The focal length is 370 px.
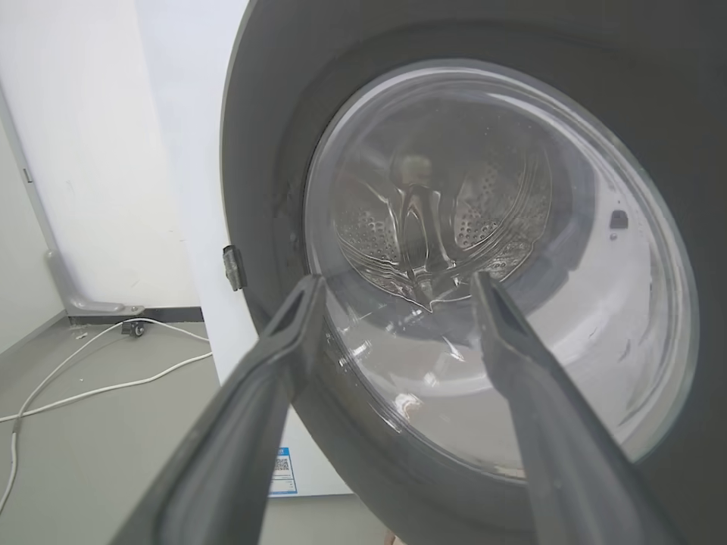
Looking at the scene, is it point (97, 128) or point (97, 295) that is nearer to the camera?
point (97, 128)

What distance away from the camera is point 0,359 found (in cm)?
99.0

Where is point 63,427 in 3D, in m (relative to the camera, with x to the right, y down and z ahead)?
(-0.649, 0.336, 0.859)

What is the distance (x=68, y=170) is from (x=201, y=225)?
0.85 m

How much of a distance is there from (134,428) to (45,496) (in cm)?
17.6

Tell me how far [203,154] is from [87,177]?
84.5 cm

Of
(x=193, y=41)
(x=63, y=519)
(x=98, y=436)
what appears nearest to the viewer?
(x=193, y=41)

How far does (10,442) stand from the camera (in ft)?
2.71

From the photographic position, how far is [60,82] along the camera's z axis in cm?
90.8

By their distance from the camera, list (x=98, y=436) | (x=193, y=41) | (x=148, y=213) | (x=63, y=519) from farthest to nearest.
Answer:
(x=148, y=213)
(x=98, y=436)
(x=63, y=519)
(x=193, y=41)

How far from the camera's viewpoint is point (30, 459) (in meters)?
0.78

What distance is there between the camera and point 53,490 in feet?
2.35

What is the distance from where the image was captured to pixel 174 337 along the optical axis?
3.766 ft

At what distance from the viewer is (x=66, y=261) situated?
1135 millimetres

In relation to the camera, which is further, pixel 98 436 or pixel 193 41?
pixel 98 436

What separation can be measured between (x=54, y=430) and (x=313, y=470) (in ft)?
2.09

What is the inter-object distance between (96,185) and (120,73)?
0.986 ft

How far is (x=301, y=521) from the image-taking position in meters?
0.62

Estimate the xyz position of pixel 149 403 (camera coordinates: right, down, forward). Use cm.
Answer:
(-48.8, 30.0, 90.7)

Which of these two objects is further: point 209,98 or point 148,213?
point 148,213

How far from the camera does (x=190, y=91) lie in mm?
364

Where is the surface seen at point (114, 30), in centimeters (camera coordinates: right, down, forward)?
(-55.7, -54.2, 84.9)

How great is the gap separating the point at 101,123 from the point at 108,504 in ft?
2.75
